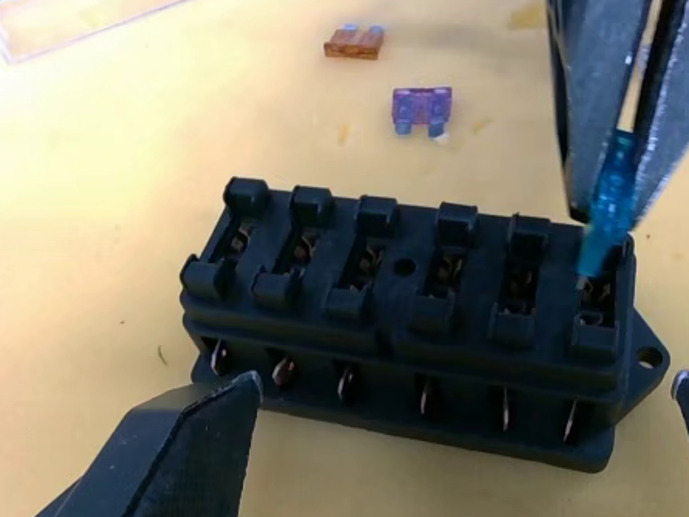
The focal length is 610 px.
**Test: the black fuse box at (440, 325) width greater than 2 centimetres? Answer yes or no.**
Yes

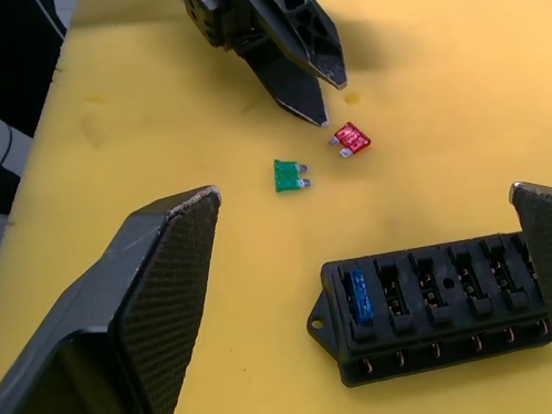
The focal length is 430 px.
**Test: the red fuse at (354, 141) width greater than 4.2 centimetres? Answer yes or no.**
No

